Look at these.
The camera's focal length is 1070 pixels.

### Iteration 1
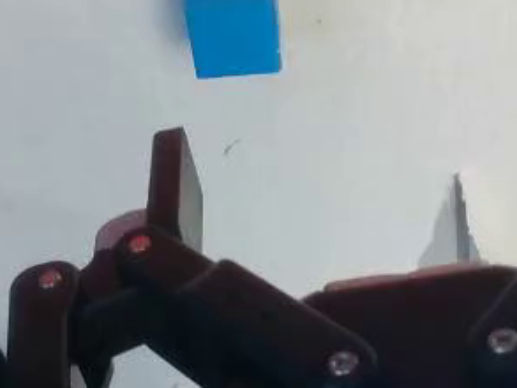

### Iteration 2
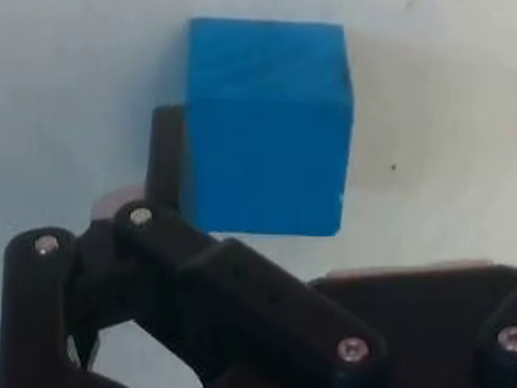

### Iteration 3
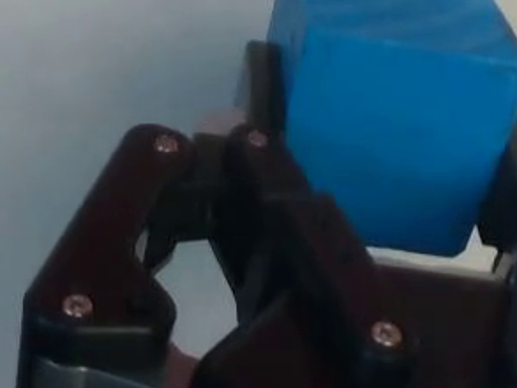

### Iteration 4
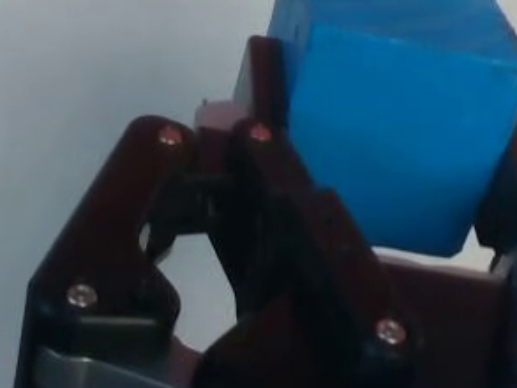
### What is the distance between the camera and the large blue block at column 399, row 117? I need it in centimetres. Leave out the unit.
20.6

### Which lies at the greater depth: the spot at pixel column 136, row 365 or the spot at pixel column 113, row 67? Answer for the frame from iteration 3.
spot at pixel column 113, row 67

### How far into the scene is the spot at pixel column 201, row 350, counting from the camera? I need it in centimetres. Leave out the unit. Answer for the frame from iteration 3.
40.4

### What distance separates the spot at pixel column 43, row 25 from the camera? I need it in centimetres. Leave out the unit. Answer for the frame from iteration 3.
35.3

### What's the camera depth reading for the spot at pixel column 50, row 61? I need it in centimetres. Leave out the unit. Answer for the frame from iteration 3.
35.8

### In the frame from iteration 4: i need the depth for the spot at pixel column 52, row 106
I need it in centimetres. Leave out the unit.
41.7

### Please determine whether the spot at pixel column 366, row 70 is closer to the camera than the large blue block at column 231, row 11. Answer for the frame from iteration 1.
Nope

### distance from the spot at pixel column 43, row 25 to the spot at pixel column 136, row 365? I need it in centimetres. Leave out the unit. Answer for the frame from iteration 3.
21.5

